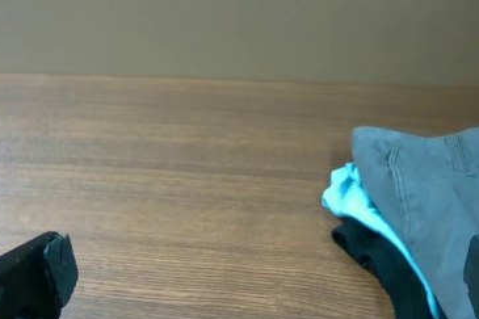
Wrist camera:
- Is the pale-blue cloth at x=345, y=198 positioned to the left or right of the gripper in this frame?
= right
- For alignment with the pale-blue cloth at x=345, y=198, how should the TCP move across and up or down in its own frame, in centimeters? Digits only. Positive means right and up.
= 6.3, -15.9
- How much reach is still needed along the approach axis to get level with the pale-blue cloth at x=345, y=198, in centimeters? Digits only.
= 22.6
